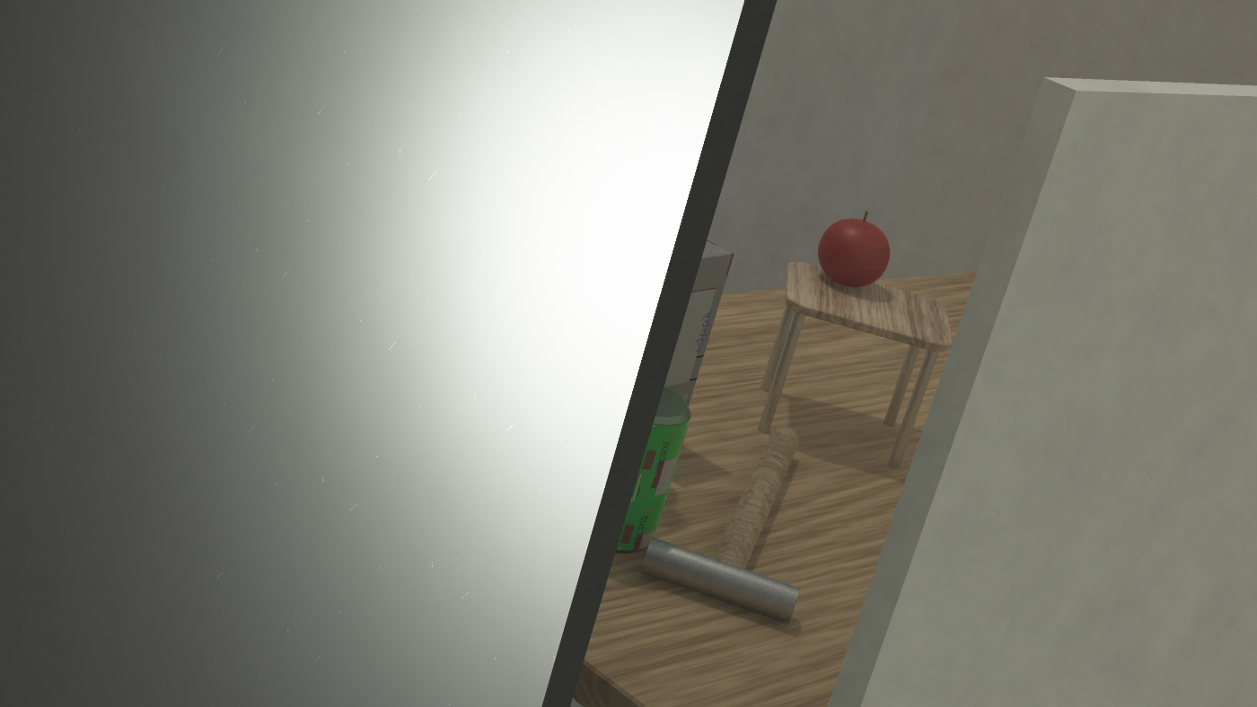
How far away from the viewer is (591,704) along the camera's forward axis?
1298mm

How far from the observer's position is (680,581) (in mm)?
1424

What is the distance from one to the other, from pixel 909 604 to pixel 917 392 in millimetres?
620

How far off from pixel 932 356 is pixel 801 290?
0.12m

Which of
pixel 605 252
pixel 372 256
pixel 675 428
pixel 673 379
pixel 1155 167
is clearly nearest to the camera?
pixel 605 252

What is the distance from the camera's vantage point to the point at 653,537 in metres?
1.44

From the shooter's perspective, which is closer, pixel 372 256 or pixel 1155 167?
pixel 372 256

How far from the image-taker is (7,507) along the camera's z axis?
48.42 inches

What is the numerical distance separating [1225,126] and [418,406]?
0.50 m

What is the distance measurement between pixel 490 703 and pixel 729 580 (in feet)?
1.62

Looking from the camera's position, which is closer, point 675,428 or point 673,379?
point 675,428

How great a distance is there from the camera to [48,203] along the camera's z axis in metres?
1.17

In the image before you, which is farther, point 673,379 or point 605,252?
point 673,379

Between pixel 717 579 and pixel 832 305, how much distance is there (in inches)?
15.07

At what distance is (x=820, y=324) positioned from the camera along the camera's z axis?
6.802ft

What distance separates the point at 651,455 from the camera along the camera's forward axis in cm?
142.7

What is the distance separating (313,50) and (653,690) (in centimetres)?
49.7

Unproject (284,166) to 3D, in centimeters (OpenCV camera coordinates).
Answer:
(-17.3, -9.4, 101.7)

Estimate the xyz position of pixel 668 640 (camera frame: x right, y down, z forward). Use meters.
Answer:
(0.027, 0.192, 1.356)

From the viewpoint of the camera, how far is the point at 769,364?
6.035 feet

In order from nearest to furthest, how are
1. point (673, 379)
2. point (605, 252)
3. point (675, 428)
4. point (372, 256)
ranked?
point (605, 252) → point (372, 256) → point (675, 428) → point (673, 379)

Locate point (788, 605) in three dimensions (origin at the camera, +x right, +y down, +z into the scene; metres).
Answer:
(0.111, 0.175, 1.411)

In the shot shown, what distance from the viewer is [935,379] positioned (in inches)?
79.06
